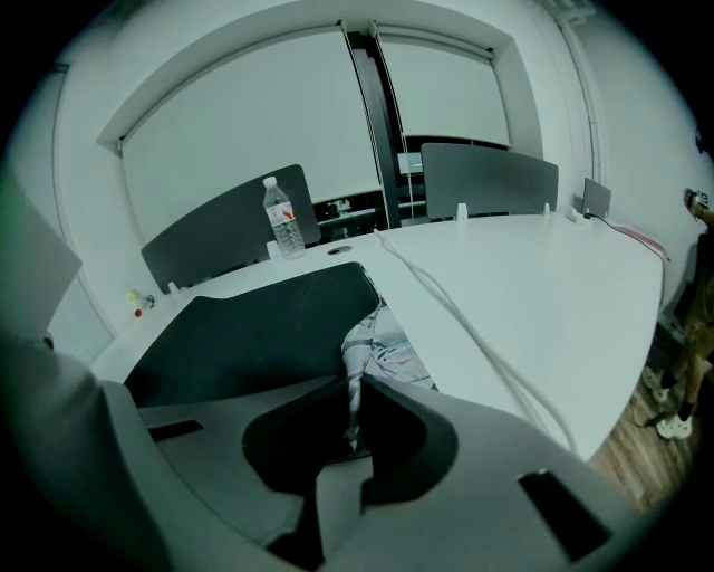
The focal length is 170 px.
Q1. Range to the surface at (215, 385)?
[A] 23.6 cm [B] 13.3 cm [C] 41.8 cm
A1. B

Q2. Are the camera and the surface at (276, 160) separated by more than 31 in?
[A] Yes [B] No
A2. B

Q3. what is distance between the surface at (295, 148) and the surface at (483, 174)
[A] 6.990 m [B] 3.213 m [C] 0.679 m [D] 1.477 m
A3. C

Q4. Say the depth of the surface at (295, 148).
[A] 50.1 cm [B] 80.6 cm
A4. A

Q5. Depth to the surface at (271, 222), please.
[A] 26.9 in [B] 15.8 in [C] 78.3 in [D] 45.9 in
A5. B

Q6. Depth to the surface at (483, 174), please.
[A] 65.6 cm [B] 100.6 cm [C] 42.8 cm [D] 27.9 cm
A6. C

